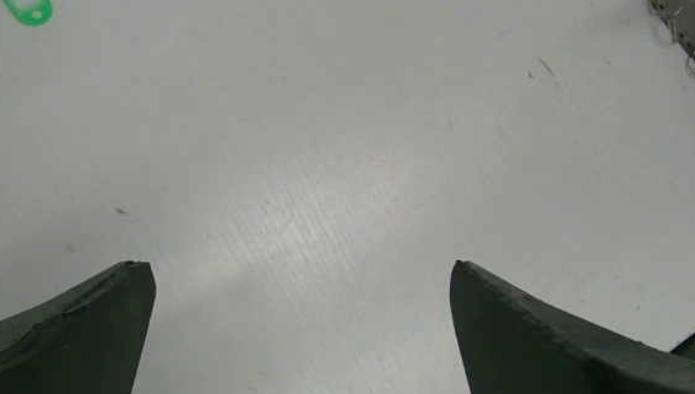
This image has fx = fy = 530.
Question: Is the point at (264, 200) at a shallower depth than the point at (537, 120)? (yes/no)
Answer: Yes.

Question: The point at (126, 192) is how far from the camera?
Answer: 309mm.

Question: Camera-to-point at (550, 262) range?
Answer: 389mm.

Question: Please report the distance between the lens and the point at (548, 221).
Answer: 393mm.

